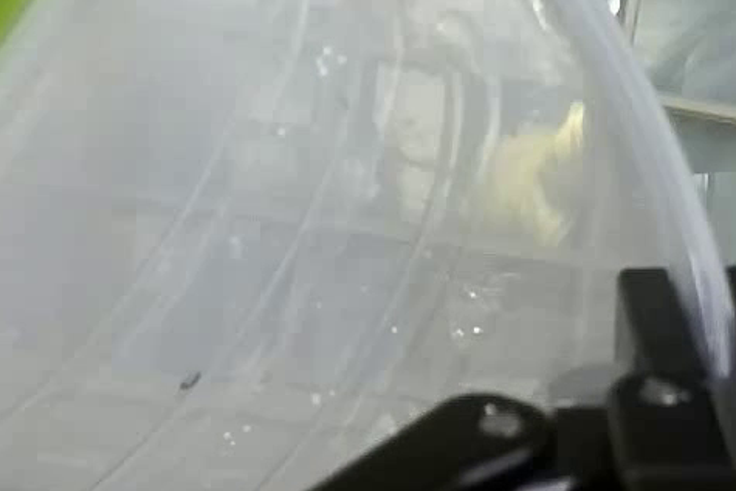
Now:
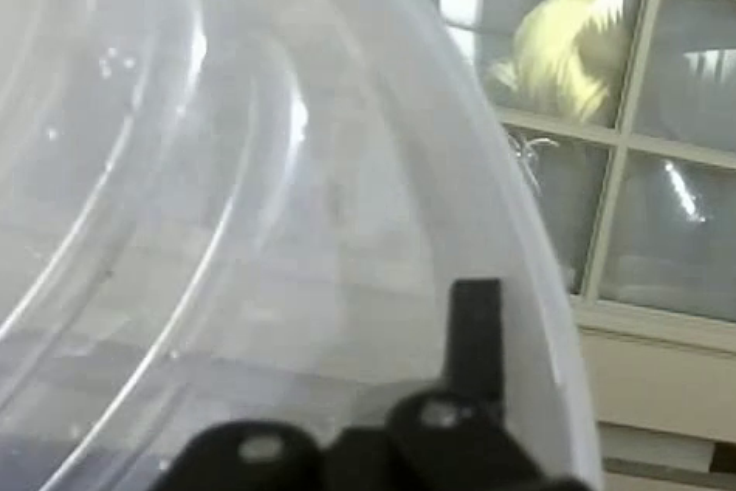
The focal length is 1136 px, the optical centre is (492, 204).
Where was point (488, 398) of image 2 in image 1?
on the gripper
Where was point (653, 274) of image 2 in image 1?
hidden
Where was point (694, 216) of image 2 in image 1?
hidden
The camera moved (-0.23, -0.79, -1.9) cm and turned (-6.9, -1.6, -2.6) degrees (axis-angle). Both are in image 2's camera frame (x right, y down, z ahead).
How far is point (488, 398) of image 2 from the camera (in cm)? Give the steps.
Same point in image 1: it moves with the camera, so can't triangulate
Estimated depth ≈ 13.0 cm
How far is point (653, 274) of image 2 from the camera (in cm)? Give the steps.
Same point in image 1: hidden, so can't triangulate
Estimated depth ≈ 134.2 cm
